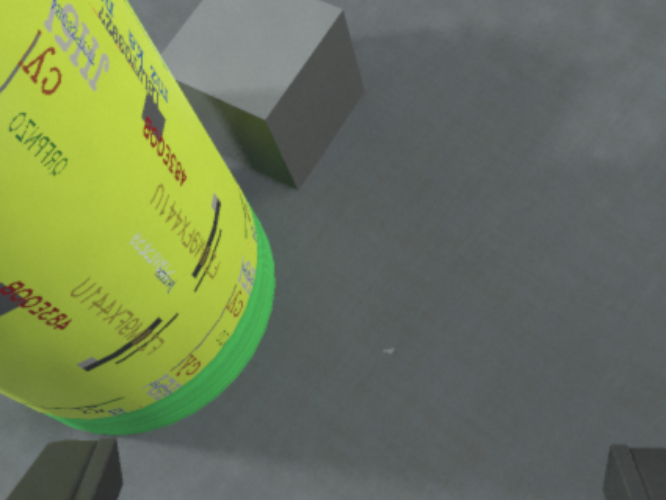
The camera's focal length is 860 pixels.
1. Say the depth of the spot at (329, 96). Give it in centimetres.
Somewhere near 19.1 cm.
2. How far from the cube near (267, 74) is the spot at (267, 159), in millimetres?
The distance is about 22 mm.
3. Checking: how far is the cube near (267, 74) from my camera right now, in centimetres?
Estimated at 17.6 cm.
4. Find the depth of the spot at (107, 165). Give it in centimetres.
The spot at (107, 165) sits about 11.6 cm away.
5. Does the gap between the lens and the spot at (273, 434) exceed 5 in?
yep
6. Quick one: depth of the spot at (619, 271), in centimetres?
Somewhere near 17.6 cm.
